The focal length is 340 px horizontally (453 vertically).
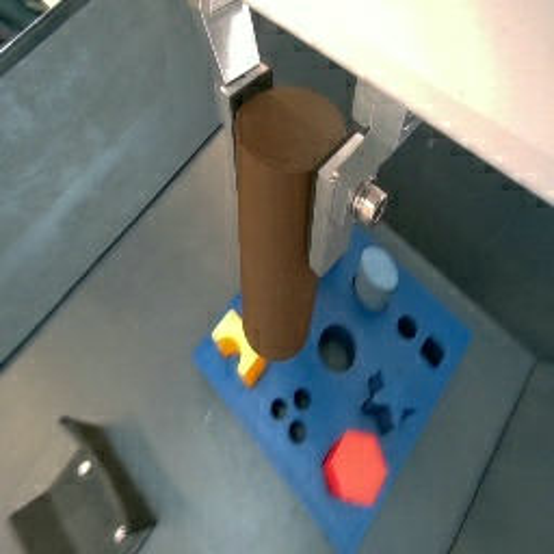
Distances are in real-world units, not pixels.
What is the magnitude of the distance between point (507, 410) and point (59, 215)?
24.00 inches

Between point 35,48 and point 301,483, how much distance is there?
0.52m

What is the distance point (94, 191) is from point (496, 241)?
526mm

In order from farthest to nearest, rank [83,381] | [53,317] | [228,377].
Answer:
[53,317], [83,381], [228,377]

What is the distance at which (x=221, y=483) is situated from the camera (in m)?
0.40

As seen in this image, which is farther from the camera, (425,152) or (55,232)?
(55,232)

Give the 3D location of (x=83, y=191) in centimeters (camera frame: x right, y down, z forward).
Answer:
(-26.9, -9.2, 48.0)

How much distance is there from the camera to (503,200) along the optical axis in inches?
13.90

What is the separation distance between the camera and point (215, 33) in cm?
12.0

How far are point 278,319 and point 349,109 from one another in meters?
0.34

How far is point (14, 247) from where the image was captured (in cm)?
45.1

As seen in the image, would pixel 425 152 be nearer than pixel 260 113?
No

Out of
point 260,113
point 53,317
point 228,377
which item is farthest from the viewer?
point 53,317

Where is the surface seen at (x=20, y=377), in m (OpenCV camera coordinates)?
(-0.342, 0.103, 0.456)

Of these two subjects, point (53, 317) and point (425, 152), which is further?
point (53, 317)

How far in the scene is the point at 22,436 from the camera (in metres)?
0.43

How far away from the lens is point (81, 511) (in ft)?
1.29

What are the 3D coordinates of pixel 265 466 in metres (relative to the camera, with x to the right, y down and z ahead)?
(-0.007, 0.169, 0.399)

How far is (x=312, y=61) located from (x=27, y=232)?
422 mm

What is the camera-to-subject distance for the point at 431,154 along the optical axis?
39.0cm

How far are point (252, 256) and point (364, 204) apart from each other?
0.173 ft

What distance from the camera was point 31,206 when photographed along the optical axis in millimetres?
455

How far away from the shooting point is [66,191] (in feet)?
1.55
